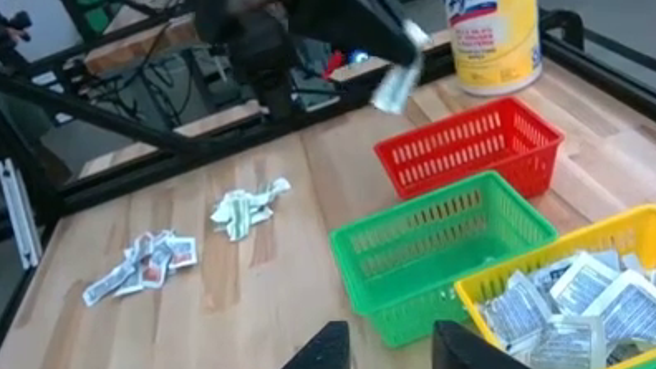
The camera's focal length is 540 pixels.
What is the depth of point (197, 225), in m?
0.65
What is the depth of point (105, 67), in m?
1.68
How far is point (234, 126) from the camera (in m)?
0.80
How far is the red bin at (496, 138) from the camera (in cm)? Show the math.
Real span ≈ 17.6 cm
Opposite edges: (375, 149), (557, 147)
Apparent span = √((557 − 375)² + (149 − 147)²) = 182 px
Distance from the camera = focal length × real span / apparent span = 540 × 17.6 / 182 = 52.2 cm
